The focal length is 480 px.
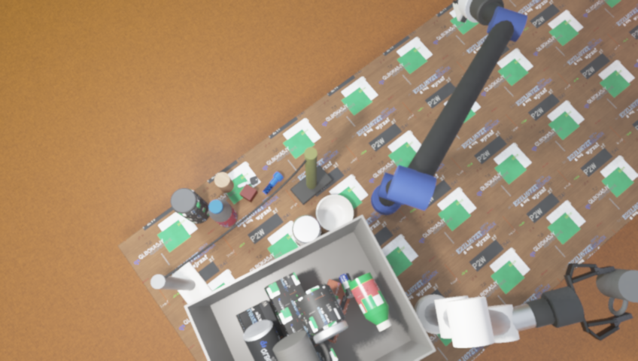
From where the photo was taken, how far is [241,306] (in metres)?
1.16

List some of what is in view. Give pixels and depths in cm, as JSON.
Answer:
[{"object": "can", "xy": [305, 229], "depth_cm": 108.3}, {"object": "cylinder", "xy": [224, 182], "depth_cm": 116.6}, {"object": "bottle", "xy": [371, 301], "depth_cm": 100.5}, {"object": "mug", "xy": [619, 288], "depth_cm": 101.7}]

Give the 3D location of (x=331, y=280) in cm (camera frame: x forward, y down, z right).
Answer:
(109.3, 22.8, 2.8)

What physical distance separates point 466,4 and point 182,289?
90.8 cm

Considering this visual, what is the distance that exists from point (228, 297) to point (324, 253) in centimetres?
25.6

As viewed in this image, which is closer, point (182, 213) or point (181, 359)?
point (182, 213)

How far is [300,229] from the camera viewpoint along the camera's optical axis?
1.08 meters

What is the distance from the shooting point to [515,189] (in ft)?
4.05

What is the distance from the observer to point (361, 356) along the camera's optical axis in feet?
3.71

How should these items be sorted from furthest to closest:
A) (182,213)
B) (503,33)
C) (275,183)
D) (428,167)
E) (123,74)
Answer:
(123,74), (275,183), (182,213), (503,33), (428,167)

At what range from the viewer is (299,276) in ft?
3.85

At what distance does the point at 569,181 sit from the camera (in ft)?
4.08

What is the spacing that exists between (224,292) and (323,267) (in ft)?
0.84

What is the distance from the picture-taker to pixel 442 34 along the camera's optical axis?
52.75 inches

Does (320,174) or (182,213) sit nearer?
(182,213)

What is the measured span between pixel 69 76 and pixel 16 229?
2.129 feet

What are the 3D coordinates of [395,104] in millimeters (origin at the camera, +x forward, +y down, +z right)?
(1288, -203, 205)

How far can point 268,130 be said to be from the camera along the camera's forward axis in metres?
1.94
